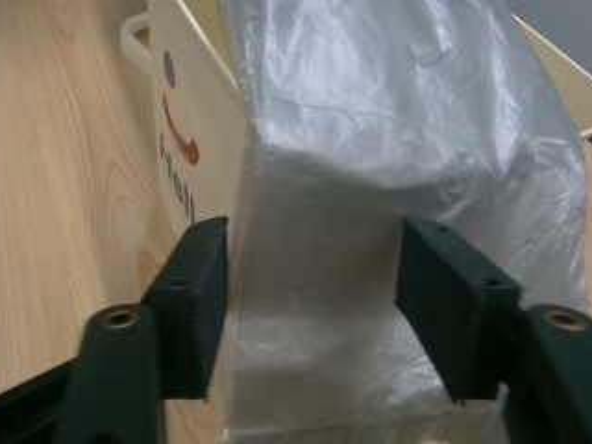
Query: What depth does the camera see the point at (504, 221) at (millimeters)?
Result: It's roughly 118 mm from the lens.
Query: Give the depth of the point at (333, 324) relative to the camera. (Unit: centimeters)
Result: Looks like 11.7 cm.
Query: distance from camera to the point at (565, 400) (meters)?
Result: 0.051 m.
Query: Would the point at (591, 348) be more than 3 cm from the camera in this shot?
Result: Yes
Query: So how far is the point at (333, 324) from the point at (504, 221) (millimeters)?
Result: I'd say 57 mm.
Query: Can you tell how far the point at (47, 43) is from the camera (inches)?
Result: That's 12.2 in.
